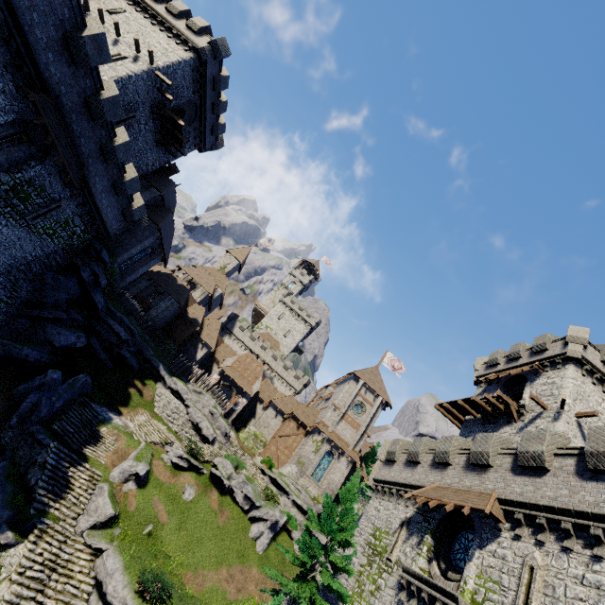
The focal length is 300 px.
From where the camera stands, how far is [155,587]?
14820 mm

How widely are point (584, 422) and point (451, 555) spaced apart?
49.3 ft

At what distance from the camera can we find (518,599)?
11.1 m

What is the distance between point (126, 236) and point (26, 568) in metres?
23.9

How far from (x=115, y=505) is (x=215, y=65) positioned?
36.8 m

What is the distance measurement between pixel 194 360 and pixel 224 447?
46.2 feet

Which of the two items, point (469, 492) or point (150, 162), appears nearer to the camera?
point (469, 492)

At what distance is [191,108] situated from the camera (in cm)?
3102

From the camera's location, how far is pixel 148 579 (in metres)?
15.3

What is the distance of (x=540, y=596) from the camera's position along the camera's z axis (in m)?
10.7

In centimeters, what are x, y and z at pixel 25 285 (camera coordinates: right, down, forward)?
(-2015, -127, 2197)

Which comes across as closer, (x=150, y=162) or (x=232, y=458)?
(x=232, y=458)

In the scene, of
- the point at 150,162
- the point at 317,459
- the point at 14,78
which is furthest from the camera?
the point at 317,459

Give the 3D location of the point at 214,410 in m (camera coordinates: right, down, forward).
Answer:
(-9.80, 12.00, 33.53)

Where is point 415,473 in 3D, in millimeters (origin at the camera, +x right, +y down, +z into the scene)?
(7760, 11722, 20781)

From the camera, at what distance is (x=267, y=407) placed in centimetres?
4559

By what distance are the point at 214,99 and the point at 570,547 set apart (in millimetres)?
41258

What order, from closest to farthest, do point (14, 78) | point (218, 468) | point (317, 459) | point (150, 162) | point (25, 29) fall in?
point (25, 29)
point (14, 78)
point (218, 468)
point (150, 162)
point (317, 459)

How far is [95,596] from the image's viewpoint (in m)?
15.3

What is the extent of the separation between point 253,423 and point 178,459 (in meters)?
20.0

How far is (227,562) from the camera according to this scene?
21.5 m

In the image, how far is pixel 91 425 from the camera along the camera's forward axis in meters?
22.8

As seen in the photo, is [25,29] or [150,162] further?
[150,162]
